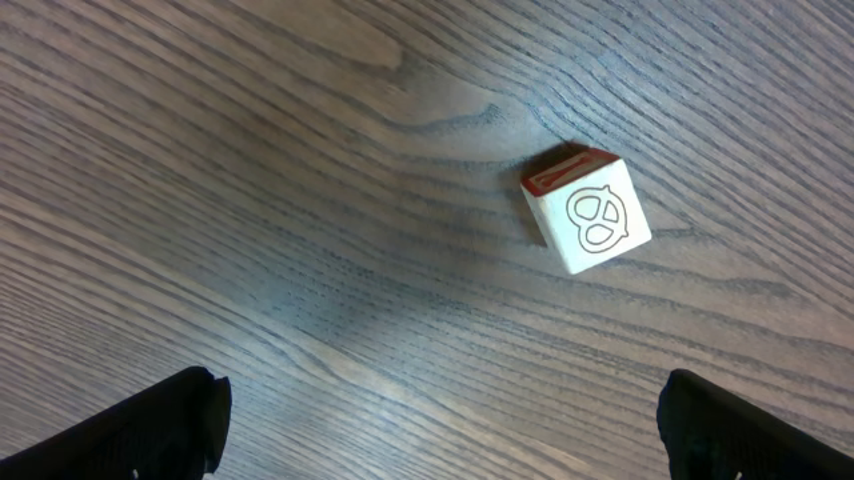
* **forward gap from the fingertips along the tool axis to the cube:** 6 cm.
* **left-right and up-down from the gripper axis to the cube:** 5 cm to the right, then 2 cm up.
